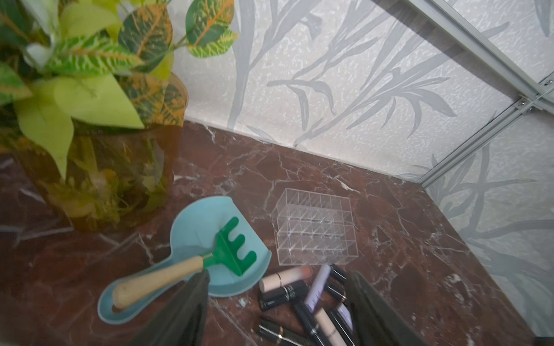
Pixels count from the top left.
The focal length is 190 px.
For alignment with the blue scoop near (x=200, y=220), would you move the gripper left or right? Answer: left
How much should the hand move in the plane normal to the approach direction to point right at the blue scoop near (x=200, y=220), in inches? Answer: 4.8 left, 4.7 down
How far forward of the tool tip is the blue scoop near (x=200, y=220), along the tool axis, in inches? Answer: 7.3
